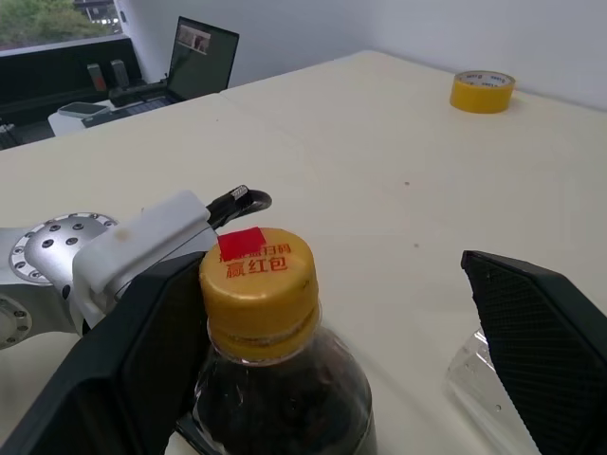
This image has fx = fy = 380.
far object point [240, 249] vs point [22, 244] - Point [22, 244]
far object point [214, 314] vs point [68, 314] - Point [68, 314]
point [224, 409] depth estimate - 10 cm
point [280, 295] distance from viewpoint - 8 cm
point [268, 244] z-depth - 9 cm
spatial distance point [68, 314] to point [280, 295] - 17 cm
true distance point [214, 314] to point [268, 244] - 2 cm
